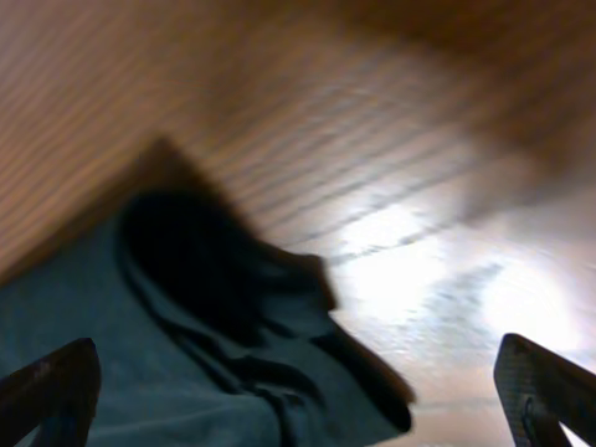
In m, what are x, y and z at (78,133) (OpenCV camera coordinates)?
(-0.081, -0.033, 0.148)

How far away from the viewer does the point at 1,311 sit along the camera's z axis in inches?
7.99

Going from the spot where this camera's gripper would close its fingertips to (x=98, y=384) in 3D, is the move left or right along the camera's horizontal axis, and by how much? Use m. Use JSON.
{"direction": "left", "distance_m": 0.048}

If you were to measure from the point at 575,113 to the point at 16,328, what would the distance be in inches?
9.74

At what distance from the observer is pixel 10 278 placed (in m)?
0.204

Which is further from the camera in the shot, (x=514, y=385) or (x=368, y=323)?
(x=368, y=323)

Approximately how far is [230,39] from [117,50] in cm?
4.1

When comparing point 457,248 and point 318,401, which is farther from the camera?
point 318,401

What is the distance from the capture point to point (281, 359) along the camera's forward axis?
0.530ft

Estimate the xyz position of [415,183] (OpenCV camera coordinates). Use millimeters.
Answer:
(34, -12, 117)

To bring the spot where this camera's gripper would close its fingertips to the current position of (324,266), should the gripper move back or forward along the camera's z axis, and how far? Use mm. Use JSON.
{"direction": "forward", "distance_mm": 45}

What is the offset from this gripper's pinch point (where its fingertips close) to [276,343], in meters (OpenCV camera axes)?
(-0.007, 0.013, 0.064)

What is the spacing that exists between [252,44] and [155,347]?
127mm

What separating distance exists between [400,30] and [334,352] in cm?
11.2

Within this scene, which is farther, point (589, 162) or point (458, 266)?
point (458, 266)

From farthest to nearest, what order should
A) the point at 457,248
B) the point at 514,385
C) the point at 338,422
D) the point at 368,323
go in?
1. the point at 338,422
2. the point at 368,323
3. the point at 457,248
4. the point at 514,385

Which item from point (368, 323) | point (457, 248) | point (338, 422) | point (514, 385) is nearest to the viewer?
point (514, 385)

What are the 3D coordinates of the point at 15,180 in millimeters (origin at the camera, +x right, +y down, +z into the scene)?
(-121, -18, 170)

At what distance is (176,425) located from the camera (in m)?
0.192

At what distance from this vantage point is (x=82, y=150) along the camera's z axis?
0.151 metres

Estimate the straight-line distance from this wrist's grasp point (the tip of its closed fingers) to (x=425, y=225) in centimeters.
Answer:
5.8

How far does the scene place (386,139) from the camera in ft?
0.373

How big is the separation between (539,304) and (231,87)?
0.114 metres

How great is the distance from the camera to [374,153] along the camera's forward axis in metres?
0.116

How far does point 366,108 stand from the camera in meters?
0.112

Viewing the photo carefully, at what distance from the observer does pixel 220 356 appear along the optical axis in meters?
0.167

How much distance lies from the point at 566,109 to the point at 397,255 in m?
0.059
